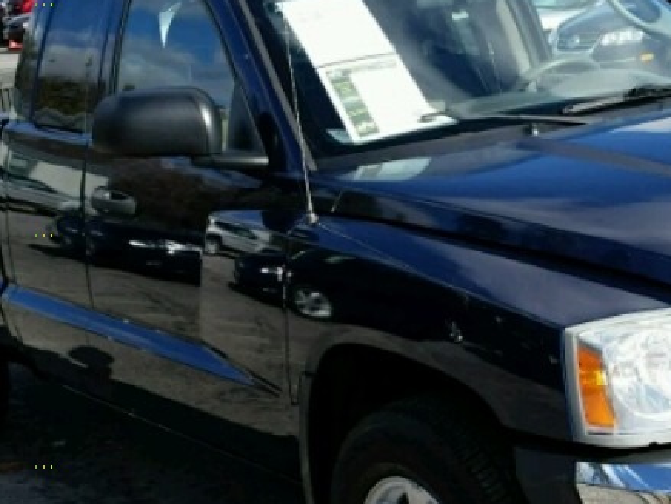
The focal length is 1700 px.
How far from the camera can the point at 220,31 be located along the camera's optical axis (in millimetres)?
4741

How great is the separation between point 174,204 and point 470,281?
4.43 ft

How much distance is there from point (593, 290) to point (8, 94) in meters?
3.85

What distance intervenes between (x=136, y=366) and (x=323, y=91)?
113 centimetres

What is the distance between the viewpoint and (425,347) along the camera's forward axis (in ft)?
12.3

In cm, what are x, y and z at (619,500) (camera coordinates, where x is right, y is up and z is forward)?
(56, -49, 333)

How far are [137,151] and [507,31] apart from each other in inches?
44.1

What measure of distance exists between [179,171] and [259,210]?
44 cm

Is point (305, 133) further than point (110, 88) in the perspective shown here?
No

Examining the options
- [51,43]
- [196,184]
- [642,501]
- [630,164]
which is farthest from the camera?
[51,43]

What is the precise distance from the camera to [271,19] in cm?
467

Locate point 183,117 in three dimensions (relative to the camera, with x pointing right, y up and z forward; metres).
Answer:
(-0.38, 0.34, 4.42)

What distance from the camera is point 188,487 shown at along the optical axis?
20.2 feet

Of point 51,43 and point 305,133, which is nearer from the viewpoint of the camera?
point 305,133

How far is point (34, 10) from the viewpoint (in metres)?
5.91

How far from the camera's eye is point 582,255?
3573 millimetres

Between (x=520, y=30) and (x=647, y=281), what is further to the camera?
(x=520, y=30)

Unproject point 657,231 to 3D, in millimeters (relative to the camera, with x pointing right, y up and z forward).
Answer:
(683, 43, 3561)

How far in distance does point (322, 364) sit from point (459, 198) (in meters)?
0.57

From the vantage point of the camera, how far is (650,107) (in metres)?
4.60

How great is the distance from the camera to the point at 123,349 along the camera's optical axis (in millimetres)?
5169

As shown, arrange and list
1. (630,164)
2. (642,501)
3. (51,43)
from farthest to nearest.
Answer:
(51,43), (630,164), (642,501)

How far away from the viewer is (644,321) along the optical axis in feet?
11.1
